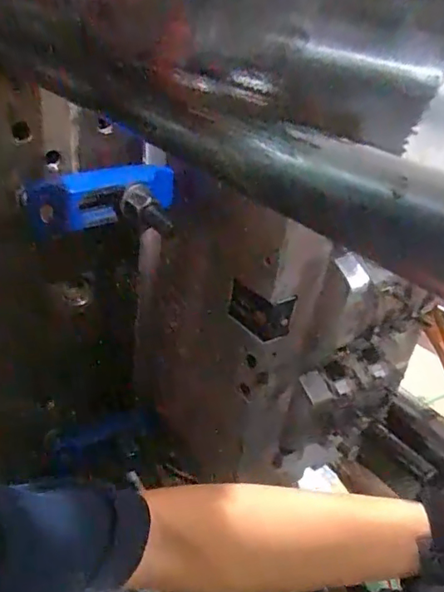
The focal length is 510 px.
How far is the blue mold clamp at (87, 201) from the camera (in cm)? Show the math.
Endpoints: (25, 213), (174, 179)
Physical size ≈ 12.8 cm
Apparent size = sqrt((174 - 25)^2 + (213 - 179)^2) = 153 px
Depth = focal length * physical size / apparent size = 510 * 12.8 / 153 = 42.7 cm
